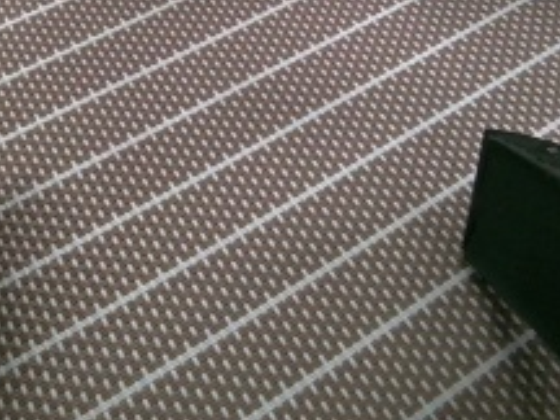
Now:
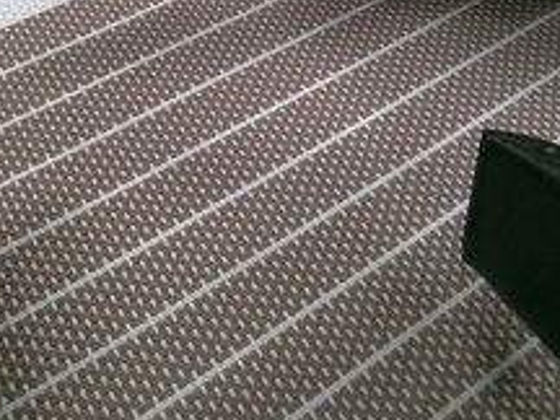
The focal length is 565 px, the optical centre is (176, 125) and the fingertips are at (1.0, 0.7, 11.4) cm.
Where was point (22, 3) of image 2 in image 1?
out of view
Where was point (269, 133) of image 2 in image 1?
[289, 84]
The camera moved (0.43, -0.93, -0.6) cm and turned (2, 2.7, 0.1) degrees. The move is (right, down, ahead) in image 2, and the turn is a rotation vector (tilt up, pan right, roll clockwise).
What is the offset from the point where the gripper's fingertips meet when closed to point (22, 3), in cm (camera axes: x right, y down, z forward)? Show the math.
Same point in image 1: out of view, so can't triangulate
Estimated depth ≈ 13.9 cm
Right of the camera = (x - centre x) * depth / focal length = (22 - 176) * 13.9 / 565 = -3.8 cm
Down from the camera = (y - centre y) * depth / focal length = (3 - 125) * 13.9 / 565 = -3.0 cm
Offset = (right, down, depth) - fingertips = (-3.8, -3.0, 13.9) - (1.0, 0.7, 11.4) = (-4.8, -3.7, 2.5) cm
If I closed now, would that point be between the fingertips? no
